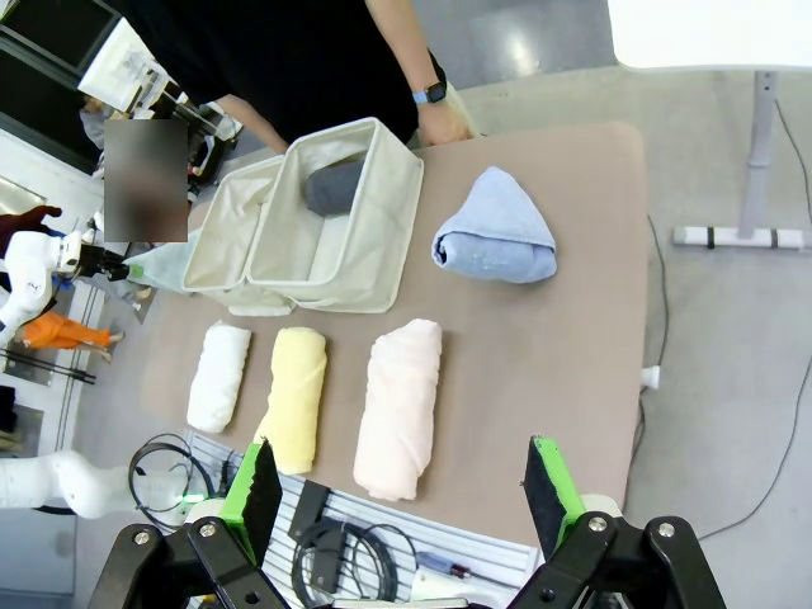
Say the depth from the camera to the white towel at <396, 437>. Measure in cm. Approx. 57.0 centimeters
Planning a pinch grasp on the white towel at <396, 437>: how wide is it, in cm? Approx. 9.0 centimeters
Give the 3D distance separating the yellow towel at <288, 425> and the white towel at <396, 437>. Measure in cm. Approx. 20.3 centimeters
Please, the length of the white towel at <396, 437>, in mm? Approx. 235 millimeters
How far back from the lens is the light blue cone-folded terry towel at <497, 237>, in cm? Approx. 50.9 centimeters
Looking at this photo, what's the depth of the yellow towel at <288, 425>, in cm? Approx. 68.2 centimeters
